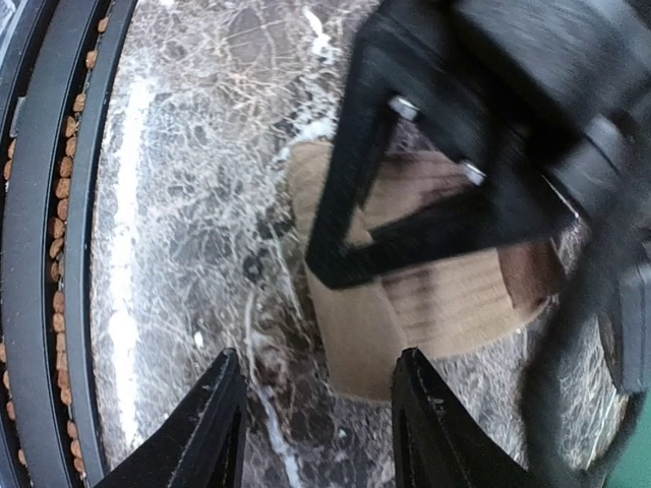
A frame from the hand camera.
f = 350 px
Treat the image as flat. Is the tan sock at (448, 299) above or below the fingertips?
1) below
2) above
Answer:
2) above
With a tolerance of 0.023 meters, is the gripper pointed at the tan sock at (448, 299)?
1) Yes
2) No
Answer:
2) No
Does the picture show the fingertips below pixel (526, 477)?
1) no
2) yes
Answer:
1) no
